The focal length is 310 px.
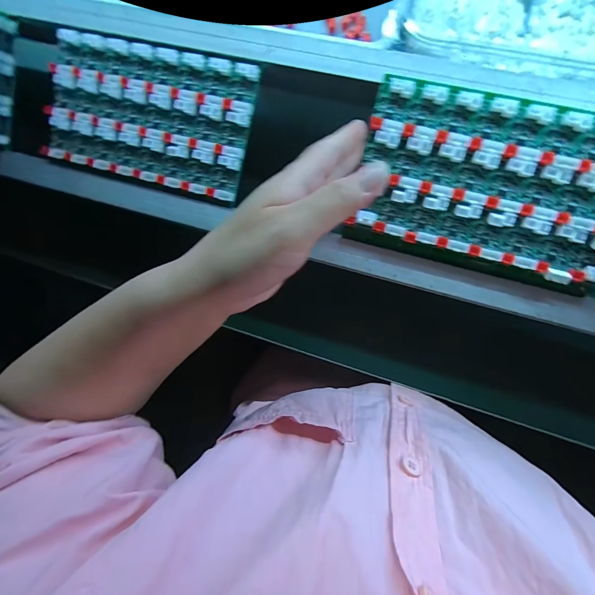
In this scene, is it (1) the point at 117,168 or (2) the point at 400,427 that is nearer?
(2) the point at 400,427

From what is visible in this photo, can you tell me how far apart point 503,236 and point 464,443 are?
153mm

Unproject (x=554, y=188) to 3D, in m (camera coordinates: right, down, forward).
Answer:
(0.171, -0.073, 0.208)

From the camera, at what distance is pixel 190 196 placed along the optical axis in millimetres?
254

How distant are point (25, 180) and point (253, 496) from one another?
1.083 ft

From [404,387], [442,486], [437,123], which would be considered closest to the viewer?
[442,486]

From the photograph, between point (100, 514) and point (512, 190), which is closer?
point (100, 514)

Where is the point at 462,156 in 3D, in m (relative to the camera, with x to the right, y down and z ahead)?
(0.111, -0.094, 0.209)

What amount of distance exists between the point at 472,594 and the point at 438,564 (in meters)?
0.016

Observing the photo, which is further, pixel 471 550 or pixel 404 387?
pixel 404 387

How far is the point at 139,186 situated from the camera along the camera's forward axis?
0.261 metres

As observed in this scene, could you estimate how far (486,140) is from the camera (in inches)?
8.08

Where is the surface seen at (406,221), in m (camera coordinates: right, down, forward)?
(0.079, -0.055, 0.227)

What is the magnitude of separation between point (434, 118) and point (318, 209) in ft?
0.429

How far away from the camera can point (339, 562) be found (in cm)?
14.0

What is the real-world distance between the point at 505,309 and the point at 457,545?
156 mm

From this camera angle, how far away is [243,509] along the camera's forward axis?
16.8 centimetres

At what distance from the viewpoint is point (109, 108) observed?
261mm

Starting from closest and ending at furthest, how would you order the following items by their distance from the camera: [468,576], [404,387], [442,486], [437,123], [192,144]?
[468,576], [442,486], [437,123], [192,144], [404,387]

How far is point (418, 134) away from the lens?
211mm

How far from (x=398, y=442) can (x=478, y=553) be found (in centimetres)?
6.8

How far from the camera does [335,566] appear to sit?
0.453 feet

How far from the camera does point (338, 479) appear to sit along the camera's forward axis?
17.1 centimetres
